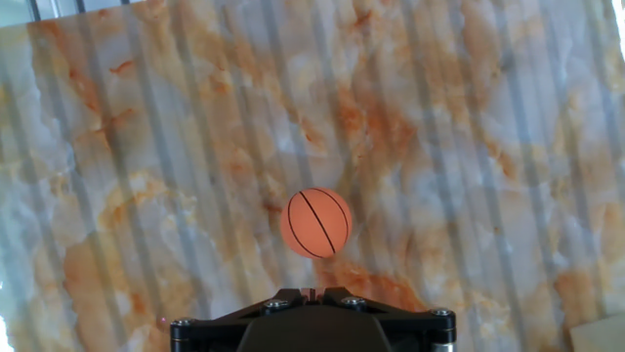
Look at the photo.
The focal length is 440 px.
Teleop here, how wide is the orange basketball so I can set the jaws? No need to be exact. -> around 6 centimeters
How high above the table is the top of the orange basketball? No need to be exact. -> around 5 centimeters
